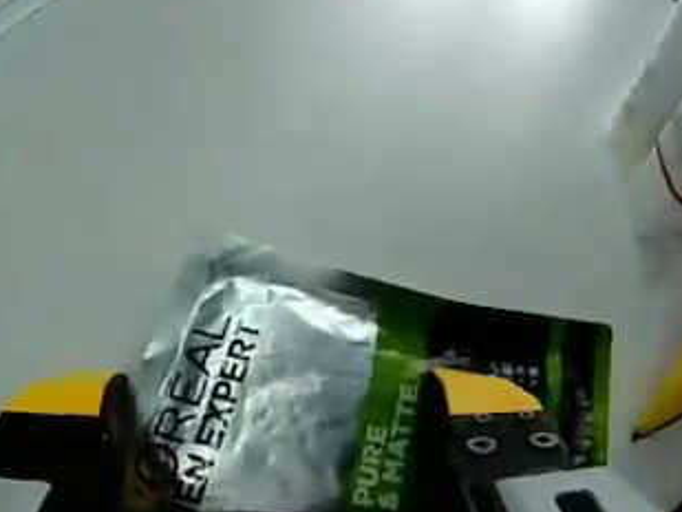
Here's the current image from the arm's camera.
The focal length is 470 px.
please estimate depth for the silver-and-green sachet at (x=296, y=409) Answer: about 0.121 metres
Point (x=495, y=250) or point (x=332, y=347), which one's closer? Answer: point (x=332, y=347)
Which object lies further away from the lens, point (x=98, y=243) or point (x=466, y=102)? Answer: point (x=466, y=102)
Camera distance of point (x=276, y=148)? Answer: about 0.179 metres
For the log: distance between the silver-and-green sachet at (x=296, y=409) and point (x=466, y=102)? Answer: about 0.171 metres
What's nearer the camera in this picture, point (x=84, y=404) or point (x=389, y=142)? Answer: point (x=84, y=404)
